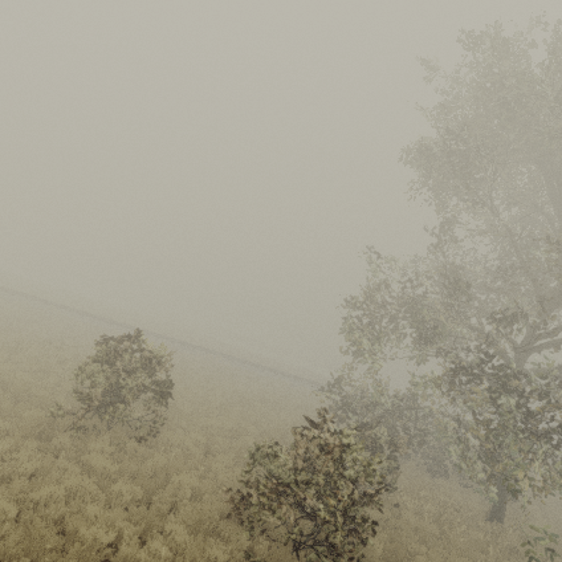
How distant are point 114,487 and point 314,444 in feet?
14.3

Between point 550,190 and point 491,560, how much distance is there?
13543 millimetres

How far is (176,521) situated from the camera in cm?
884

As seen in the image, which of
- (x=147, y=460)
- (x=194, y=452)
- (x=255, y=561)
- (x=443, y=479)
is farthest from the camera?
(x=443, y=479)

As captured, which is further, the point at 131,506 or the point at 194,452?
the point at 194,452

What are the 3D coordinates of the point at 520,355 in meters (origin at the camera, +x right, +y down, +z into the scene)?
(9.05, 2.82, 16.58)

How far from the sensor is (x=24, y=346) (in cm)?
1873

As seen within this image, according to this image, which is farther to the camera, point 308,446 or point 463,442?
point 463,442

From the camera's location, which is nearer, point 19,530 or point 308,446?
point 19,530

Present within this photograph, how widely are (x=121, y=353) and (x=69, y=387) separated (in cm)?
451

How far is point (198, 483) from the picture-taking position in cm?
1113

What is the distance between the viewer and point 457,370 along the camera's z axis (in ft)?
41.6

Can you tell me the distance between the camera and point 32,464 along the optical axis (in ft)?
30.3

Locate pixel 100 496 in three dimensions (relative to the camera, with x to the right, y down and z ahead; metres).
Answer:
(-3.86, 4.56, 9.09)

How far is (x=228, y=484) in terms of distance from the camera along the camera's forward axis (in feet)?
39.0

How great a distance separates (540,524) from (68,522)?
741 inches

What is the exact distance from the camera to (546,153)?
15527 mm

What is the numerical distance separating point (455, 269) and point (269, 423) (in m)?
11.2

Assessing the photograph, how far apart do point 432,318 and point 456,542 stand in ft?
26.2

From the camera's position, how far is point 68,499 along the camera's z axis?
9077 mm

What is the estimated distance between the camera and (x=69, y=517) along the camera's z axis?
26.5 ft

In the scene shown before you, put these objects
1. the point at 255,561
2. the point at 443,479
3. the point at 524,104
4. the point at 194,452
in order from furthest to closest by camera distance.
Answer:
the point at 443,479
the point at 524,104
the point at 194,452
the point at 255,561

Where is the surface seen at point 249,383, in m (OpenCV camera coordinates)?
(-2.23, 7.09, 29.73)
